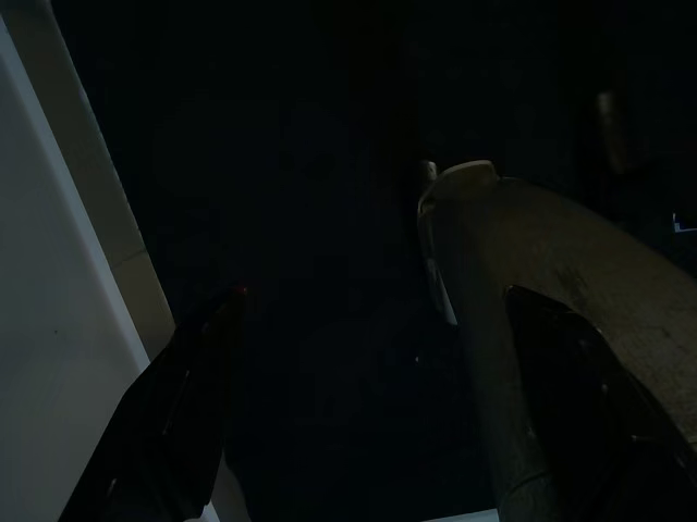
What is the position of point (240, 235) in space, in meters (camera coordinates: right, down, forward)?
(-0.164, -0.038, 0.646)

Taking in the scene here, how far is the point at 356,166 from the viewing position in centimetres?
61.7

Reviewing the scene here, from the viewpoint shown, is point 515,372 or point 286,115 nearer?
point 515,372

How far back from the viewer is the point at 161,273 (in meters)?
0.67

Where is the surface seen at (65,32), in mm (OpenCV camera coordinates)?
(-386, -310, 583)

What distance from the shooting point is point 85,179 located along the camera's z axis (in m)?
0.57

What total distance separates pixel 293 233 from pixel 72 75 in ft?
1.17

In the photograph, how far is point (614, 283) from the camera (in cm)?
12.2

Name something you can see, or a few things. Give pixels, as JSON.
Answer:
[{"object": "white panel", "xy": [54, 327]}]

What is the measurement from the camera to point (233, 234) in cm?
64.6

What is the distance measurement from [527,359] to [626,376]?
0.03 metres

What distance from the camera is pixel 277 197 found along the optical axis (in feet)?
2.05

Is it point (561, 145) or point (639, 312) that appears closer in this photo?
point (639, 312)

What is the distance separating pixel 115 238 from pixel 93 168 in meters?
0.10

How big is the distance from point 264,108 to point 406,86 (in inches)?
7.60

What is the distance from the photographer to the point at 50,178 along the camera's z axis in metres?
0.52

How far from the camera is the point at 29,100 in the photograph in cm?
50.9
